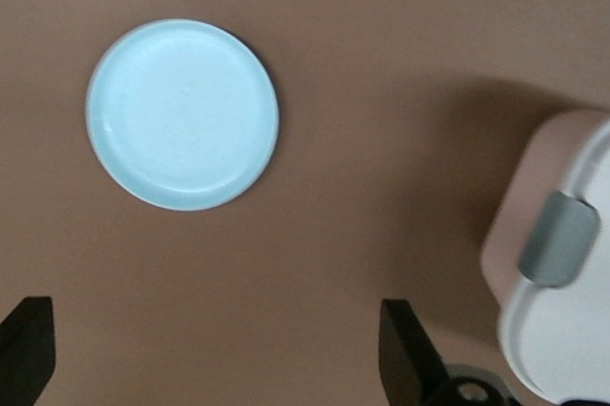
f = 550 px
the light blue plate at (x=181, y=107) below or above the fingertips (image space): above
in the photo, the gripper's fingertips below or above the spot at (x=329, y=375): above
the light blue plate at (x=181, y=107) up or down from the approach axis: up
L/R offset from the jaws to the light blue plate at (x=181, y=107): 5.9cm to the left
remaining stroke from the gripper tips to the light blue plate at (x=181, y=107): 38.7cm
